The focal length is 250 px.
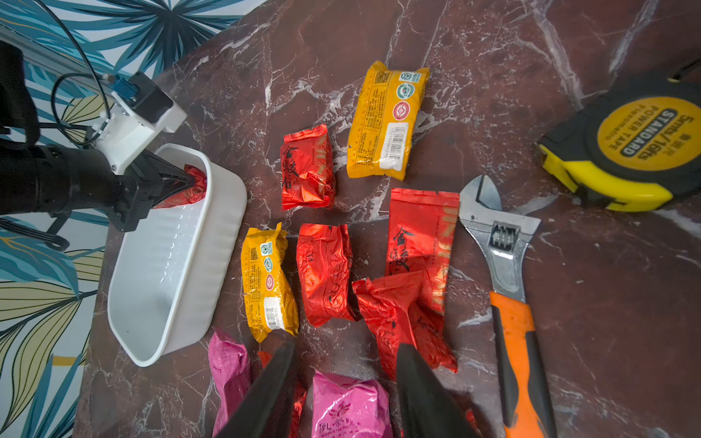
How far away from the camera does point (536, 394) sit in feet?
0.516

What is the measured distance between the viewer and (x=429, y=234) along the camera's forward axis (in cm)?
19.8

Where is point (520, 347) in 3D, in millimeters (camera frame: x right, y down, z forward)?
(118, 82, 165)

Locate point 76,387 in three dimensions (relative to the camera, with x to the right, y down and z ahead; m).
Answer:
(-0.572, 0.344, 0.526)

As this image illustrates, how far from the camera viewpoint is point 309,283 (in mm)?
231

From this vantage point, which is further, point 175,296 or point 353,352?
point 175,296

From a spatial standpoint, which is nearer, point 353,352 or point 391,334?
point 391,334

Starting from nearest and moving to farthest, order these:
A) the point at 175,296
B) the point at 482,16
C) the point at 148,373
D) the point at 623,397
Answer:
the point at 623,397
the point at 482,16
the point at 175,296
the point at 148,373

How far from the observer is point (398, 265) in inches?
8.27

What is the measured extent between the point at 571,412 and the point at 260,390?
205mm

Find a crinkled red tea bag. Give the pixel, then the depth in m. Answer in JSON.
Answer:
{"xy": [194, 189], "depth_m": 0.358}

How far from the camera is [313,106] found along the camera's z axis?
12.06 inches

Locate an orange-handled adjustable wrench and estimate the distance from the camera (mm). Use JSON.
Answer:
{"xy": [509, 266], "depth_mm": 178}

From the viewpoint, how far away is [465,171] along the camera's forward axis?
0.693 ft

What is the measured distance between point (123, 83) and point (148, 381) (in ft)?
1.307

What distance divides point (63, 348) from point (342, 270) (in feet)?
2.269

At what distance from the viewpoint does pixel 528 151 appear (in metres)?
0.191

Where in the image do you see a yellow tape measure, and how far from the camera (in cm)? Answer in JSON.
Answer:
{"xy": [625, 140], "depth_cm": 14.0}

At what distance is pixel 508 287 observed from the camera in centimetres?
17.6

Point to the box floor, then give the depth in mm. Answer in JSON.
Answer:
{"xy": [170, 266], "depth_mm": 395}

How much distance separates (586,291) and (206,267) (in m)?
0.351

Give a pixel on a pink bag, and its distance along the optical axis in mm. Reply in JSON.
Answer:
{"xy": [349, 406], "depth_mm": 176}
